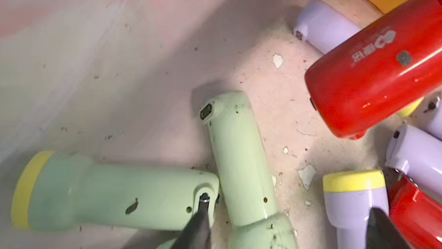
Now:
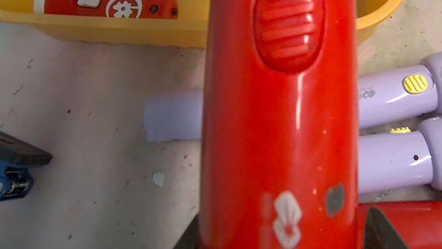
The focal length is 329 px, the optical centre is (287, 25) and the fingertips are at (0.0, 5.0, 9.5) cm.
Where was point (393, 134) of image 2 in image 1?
out of view
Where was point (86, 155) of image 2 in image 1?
[233, 3]
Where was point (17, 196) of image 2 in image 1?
out of view
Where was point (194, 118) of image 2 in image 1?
[333, 34]
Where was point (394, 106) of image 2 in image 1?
out of view
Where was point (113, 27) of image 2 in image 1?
out of view
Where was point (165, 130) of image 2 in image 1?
[311, 30]
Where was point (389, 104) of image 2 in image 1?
out of view
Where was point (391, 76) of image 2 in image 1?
out of view
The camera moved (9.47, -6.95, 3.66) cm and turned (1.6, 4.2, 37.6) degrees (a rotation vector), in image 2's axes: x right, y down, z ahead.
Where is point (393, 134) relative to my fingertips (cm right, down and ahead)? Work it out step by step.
In image 1: out of view, so can't triangulate
Estimated depth ≈ 23.0 cm
Right of the camera ≈ 7.4 cm
Down from the camera ≈ 7.1 cm
Offset = (right, down, depth) − fingertips = (7.4, 7.1, 23.0) − (0.0, 5.0, 9.5) = (7.4, 2.1, 13.5) cm
Is that point where the fingertips would close? no
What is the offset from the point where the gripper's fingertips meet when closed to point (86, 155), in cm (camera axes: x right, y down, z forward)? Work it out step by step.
In image 1: (233, 3)
Lens distortion: small
Without the rotation = (233, 3) rotated by (-1.6, -4.2, -37.6) degrees = (210, 57)
Parallax in x = 210 − 86 = 124 px
Pixels from centre = 210 − 287 = -77 px
Depth = (focal length × move right − pixels from centre × move ahead) ÷ parallax = (329 × 9.47 − (-77) × 3.66) ÷ 124 = (3115.63 − (-281.82)) ÷ 124 = 3397.45 ÷ 124 = 27.4 cm
Right of the camera ≈ -16.7 cm
Down from the camera ≈ 10.0 cm
Offset = (right, down, depth) − fingertips = (-16.7, 10.0, 27.4) − (0.0, 5.0, 9.5) = (-16.7, 5.0, 17.9) cm
Is that point where the fingertips would close? no
